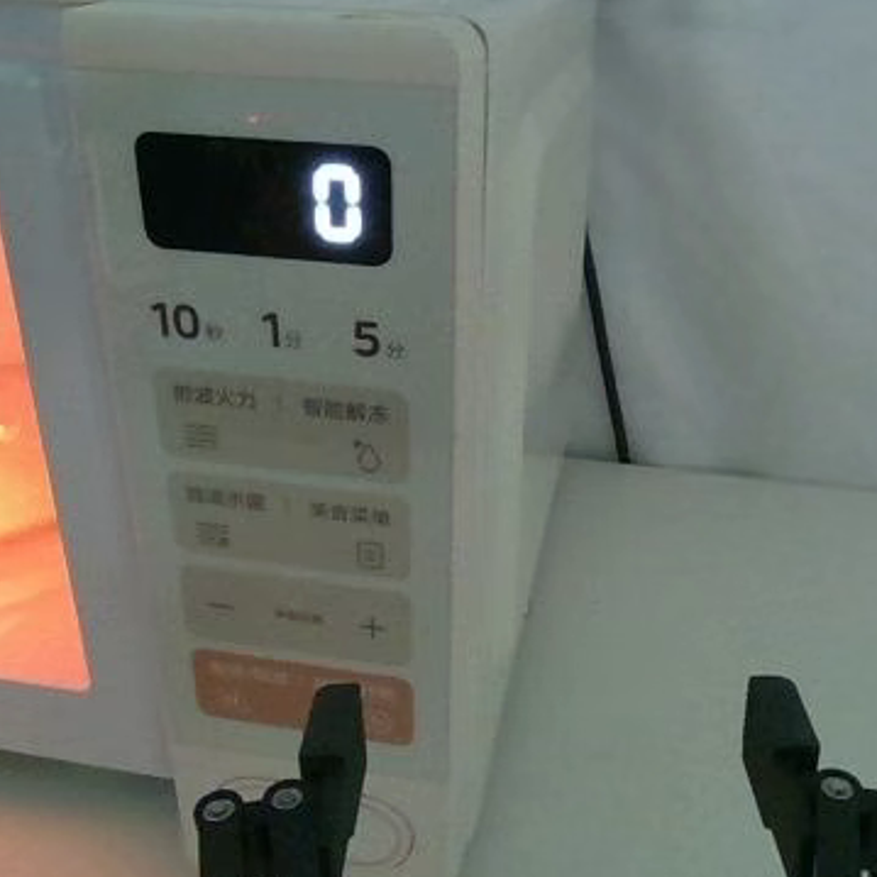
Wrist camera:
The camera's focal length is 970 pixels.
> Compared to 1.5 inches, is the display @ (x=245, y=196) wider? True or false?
False.
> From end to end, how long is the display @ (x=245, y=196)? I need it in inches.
2.1 inches.
